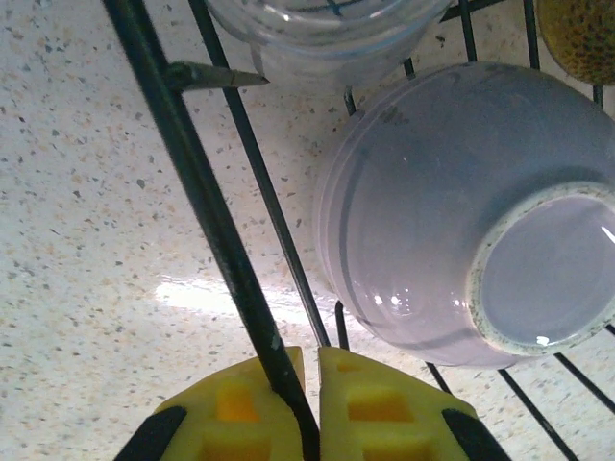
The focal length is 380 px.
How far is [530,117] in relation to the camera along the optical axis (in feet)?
0.304

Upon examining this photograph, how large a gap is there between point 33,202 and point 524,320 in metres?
0.192

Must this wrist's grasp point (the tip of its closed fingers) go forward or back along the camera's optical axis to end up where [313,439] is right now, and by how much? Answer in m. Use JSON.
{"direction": "back", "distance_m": 0.022}

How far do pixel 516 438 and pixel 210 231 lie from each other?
10.71 inches

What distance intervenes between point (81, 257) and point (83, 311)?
0.028 m

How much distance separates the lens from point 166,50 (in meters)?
0.152

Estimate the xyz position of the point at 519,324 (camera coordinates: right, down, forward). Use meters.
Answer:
(0.057, 0.025, 0.099)

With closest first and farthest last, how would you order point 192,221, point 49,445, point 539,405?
point 192,221 → point 49,445 → point 539,405

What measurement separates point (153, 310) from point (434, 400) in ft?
0.508

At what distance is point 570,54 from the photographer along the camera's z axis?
0.452ft

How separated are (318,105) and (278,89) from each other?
0.062ft

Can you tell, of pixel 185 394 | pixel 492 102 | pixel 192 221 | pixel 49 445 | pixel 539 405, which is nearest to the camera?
pixel 185 394

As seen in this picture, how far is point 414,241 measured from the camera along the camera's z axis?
98 mm

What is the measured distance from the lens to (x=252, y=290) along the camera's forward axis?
0.209 feet

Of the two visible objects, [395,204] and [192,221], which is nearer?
[395,204]

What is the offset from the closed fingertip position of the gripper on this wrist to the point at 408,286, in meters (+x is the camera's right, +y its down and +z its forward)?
(0.026, -0.019, 0.008)

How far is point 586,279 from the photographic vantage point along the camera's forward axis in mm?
98

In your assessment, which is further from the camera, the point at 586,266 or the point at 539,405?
the point at 539,405

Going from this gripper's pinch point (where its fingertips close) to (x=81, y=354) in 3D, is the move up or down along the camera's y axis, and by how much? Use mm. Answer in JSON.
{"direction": "down", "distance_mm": 28}

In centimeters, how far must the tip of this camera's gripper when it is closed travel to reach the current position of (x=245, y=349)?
11.3

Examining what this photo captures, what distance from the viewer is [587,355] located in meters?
0.228

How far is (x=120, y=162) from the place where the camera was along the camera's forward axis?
16.2cm

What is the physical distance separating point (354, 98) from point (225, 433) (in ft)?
0.475

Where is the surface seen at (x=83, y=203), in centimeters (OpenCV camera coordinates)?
(-10.0, -1.2, 16.5)

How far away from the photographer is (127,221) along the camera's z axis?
6.68 inches

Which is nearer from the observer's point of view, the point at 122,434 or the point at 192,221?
the point at 192,221

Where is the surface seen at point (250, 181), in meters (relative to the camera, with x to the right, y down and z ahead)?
(-0.026, -0.022, 0.171)
